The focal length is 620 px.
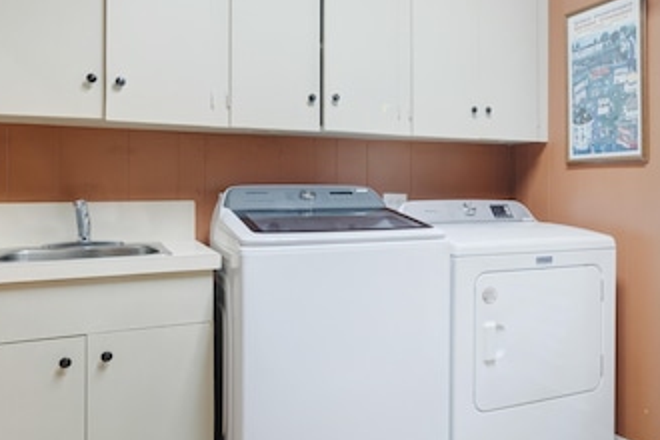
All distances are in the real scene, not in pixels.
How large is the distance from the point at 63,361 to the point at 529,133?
6.63ft

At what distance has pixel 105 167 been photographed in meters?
2.48

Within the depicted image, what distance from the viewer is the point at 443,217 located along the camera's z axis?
108 inches

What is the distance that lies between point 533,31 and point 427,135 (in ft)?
2.49

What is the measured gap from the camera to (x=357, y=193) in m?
2.60

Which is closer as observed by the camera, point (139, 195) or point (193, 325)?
point (193, 325)

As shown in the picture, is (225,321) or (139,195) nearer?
(225,321)

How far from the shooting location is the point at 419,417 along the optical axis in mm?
2079

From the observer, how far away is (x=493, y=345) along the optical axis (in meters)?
2.12

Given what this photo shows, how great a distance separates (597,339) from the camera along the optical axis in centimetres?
224

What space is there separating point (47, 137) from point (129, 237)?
445mm

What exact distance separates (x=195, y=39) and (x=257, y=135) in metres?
0.52

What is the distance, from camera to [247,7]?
7.45 feet

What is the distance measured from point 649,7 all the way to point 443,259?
1263mm

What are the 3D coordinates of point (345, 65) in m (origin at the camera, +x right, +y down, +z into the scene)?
(0.07, -0.60, 2.39)

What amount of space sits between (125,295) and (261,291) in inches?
16.6

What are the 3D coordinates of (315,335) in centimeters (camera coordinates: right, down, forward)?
(-3, 35, 195)

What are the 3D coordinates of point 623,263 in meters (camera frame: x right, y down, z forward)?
(1.20, 0.18, 2.35)

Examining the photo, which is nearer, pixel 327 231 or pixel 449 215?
pixel 327 231

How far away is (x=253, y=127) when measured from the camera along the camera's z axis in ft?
7.59

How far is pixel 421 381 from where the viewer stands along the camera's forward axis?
2.07 m
